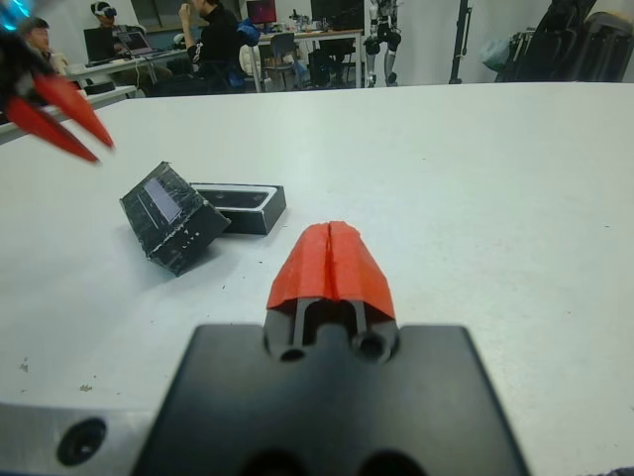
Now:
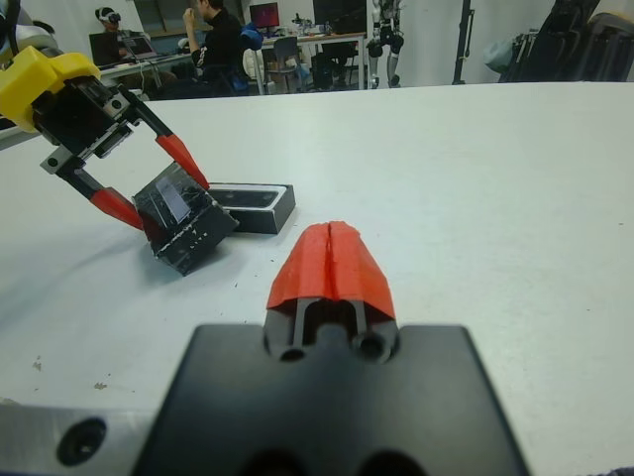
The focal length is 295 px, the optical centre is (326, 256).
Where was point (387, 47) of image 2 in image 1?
[385, 44]
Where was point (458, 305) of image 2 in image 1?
[442, 308]
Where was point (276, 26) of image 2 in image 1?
[273, 22]
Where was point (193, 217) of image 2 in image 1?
[185, 217]
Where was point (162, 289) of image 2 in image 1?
[151, 290]
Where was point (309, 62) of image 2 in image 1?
[306, 59]
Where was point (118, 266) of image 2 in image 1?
[107, 267]
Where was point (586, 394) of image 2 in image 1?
[565, 397]
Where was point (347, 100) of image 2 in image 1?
[343, 98]
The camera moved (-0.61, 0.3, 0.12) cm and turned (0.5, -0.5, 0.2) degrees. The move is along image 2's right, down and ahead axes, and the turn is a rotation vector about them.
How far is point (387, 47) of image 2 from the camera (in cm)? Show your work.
Same point in image 1: (385, 44)
Lens distortion: small
Corrected for the turn = (385, 44) rotated by (-0.5, 0.5, -0.2) degrees = (387, 47)
Disparity in x = 387 - 387 = 0 px, too small to triangulate
Estimated depth ≈ 267.3 cm
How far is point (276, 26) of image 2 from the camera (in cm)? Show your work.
Same point in image 1: (273, 22)
Lens distortion: small
Corrected for the turn = (273, 22) rotated by (-0.5, 0.5, -0.2) degrees = (275, 27)
Disparity in x = 275 - 276 = -1 px, too small to triangulate
Estimated depth ≈ 343.7 cm
